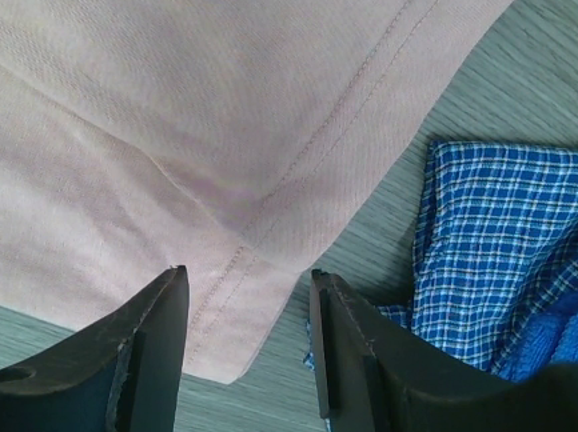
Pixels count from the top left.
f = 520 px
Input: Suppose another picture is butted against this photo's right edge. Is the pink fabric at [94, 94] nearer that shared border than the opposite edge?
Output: no
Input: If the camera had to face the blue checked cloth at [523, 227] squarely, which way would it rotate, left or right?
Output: right
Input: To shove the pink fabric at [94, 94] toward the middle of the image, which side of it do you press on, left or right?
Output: left
